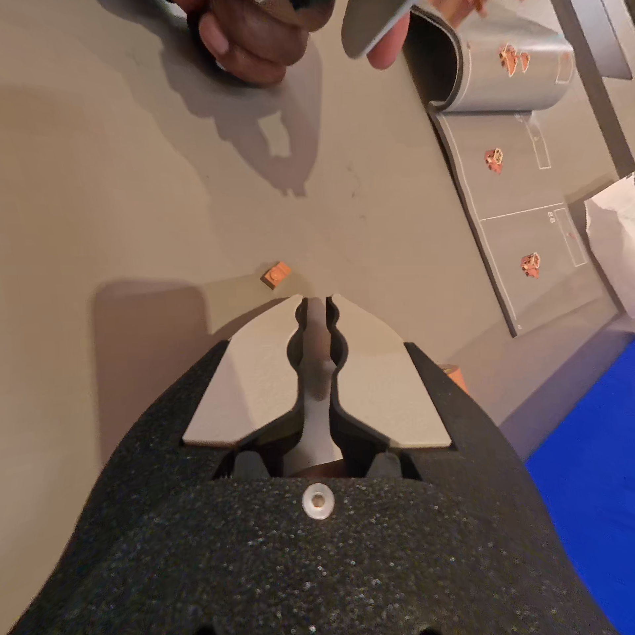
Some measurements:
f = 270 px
> please estimate depth for the spot at pixel <428, 237>
~19.5 cm
> In the actual world, the spot at pixel <428, 237> is how far from the spot at pixel <41, 387>?
~23.2 cm
> Please report the distance between the lens and the spot at pixel <243, 122>.
~16.3 cm
> Given the spot at pixel <128, 348> and the spot at pixel <190, 455>, return the one closer to the camera.
the spot at pixel <190, 455>
> Nearer to camera: the spot at pixel <357, 447>, or the spot at pixel <41, 387>?
the spot at pixel <357, 447>
